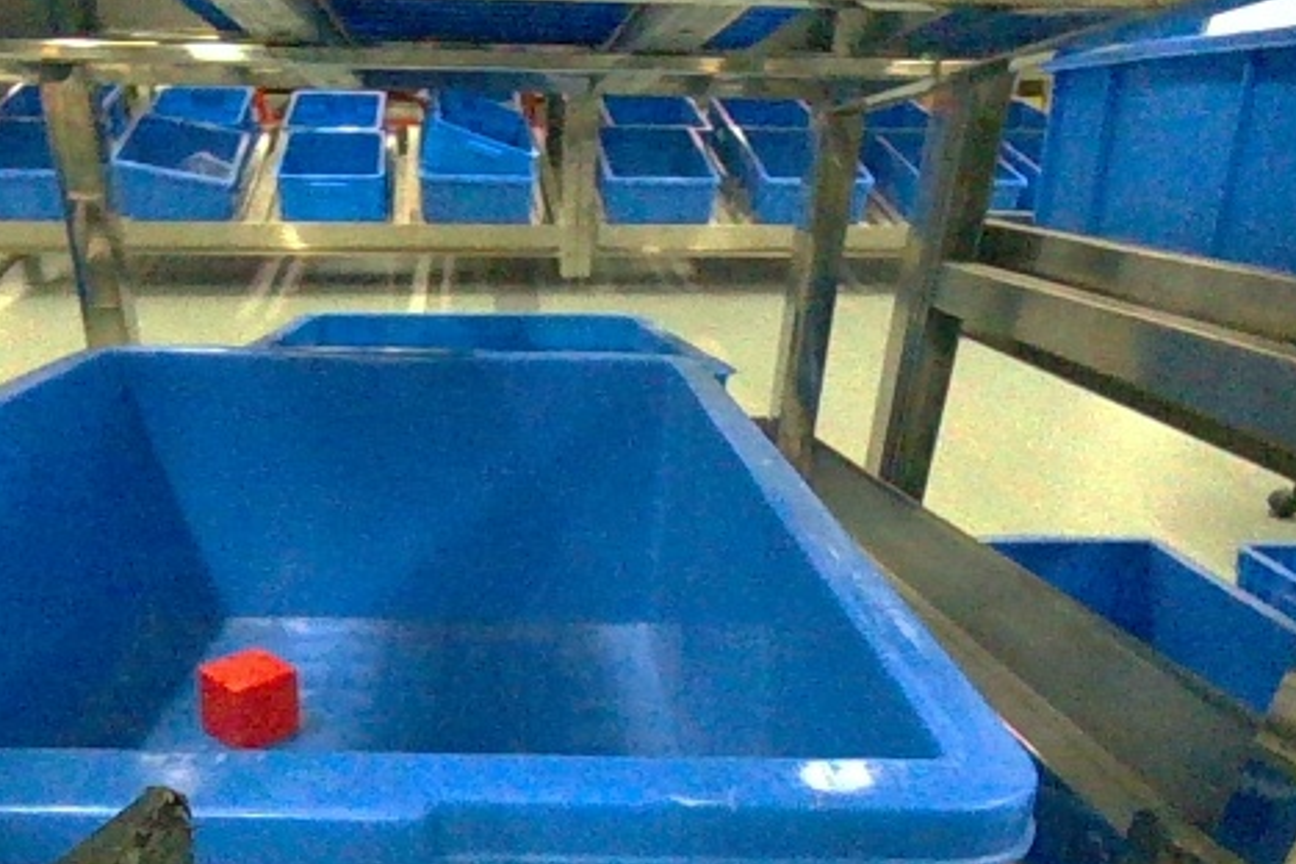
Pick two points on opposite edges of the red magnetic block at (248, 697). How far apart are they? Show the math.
Real span ≈ 4.8 cm
Endpoints: (200, 697), (297, 697)
Span in the image = 297 − 200 = 97 px
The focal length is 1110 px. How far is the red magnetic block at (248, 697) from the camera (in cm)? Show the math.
Depth = focal length × real span / span in the image = 1110 × 4.8 / 97 = 54.9 cm
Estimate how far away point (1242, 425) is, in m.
0.603
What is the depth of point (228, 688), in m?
0.531
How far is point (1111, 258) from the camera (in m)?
0.788
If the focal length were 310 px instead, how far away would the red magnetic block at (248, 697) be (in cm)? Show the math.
Depth = focal length × real span / span in the image = 310 × 4.8 / 97 = 15.3 cm
